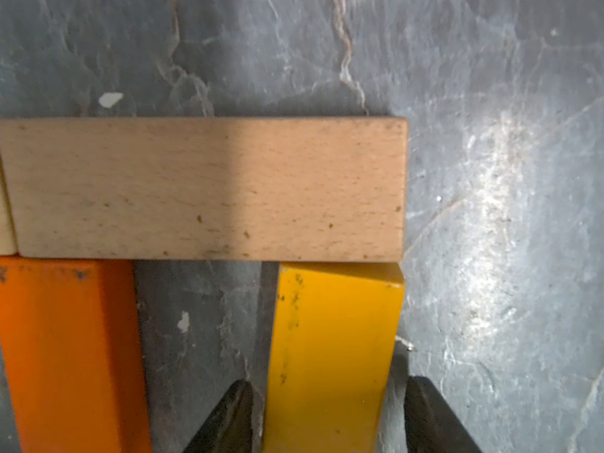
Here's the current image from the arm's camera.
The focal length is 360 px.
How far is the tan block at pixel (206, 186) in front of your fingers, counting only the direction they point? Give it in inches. 0.4 in
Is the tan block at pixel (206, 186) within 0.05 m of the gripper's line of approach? no
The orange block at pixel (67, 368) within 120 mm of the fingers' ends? yes
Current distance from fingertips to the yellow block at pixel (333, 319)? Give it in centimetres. 3.0 cm
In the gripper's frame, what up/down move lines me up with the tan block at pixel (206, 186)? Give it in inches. 2.2 in up
